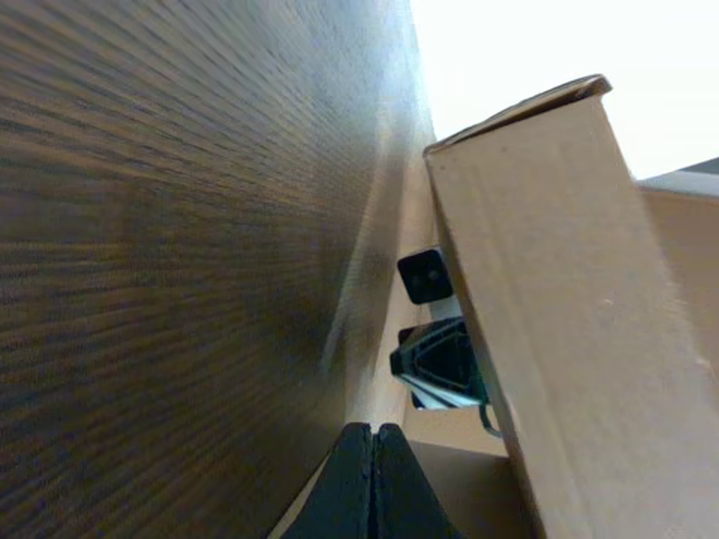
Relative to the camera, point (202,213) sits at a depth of 4.0 in.
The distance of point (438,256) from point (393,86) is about 5.9 in.
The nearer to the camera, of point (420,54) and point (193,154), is point (193,154).
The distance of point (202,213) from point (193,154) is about 0.5 in.
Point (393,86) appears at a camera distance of 11.6 in.
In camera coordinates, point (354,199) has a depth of 9.1 in.
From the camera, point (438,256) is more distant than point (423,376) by 2.5 in.
